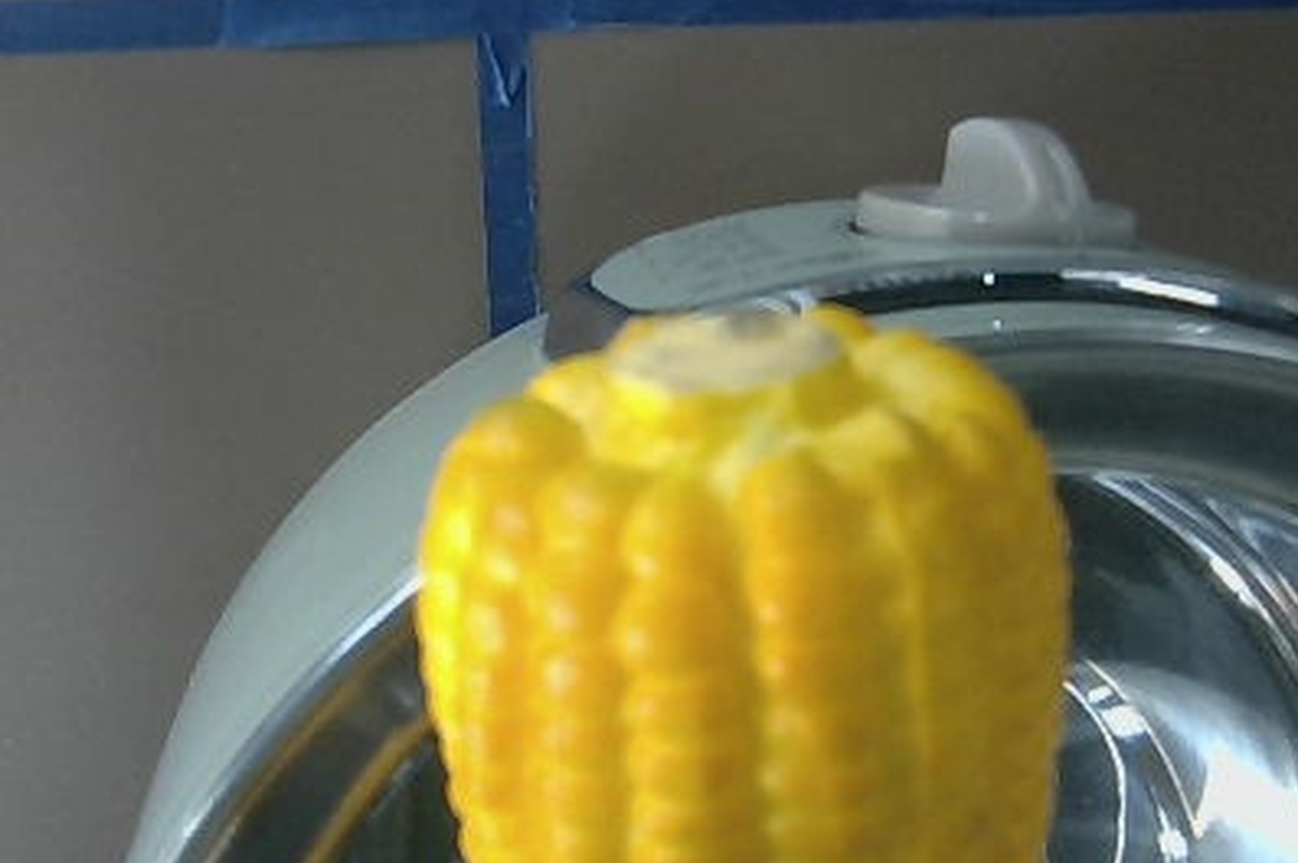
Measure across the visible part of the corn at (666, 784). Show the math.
True size ≈ 5.0 cm
Endpoints: (449, 784), (1047, 784)
Size in the image = 1047 - 449 = 598 px
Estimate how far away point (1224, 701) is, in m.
0.271
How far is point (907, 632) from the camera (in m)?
0.112
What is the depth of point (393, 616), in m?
0.164
